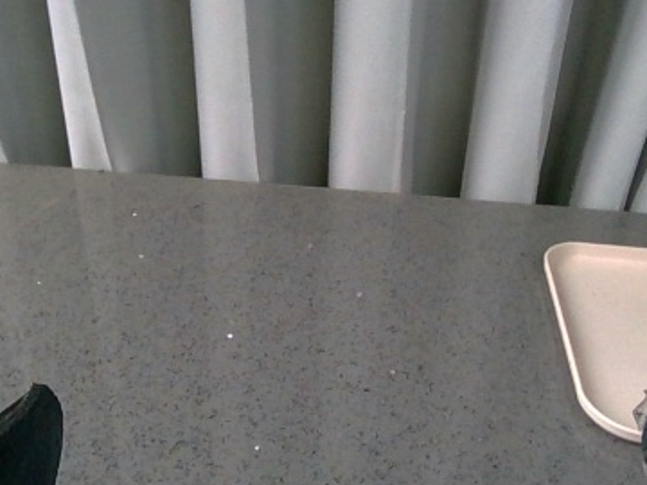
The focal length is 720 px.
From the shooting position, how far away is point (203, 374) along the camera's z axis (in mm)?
460

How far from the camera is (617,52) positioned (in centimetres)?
62.7

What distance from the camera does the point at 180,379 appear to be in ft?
1.50

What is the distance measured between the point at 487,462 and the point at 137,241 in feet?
1.12

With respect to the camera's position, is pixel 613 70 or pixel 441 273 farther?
pixel 613 70

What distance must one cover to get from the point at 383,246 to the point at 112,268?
0.23 meters

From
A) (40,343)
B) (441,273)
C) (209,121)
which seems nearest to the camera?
(40,343)

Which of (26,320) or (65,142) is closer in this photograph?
(26,320)

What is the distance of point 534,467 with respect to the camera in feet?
1.34

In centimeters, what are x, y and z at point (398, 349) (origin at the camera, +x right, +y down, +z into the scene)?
(5.1, 7.4, 49.6)

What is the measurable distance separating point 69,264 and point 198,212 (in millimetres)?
134

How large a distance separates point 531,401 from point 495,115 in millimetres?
303

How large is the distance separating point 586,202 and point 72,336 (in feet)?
1.61

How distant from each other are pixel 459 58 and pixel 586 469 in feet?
1.29

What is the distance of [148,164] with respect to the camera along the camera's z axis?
0.74 metres

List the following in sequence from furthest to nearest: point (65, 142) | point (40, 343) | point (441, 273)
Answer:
point (65, 142), point (441, 273), point (40, 343)

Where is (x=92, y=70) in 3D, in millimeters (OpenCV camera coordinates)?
(-212, -157, 648)

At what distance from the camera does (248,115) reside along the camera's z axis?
2.208ft

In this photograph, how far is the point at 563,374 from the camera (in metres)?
0.48

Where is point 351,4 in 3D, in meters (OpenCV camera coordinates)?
(0.023, -0.202, 0.617)

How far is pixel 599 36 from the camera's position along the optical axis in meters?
0.64

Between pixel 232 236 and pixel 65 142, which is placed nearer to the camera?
pixel 232 236

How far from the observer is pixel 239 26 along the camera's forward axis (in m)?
0.62
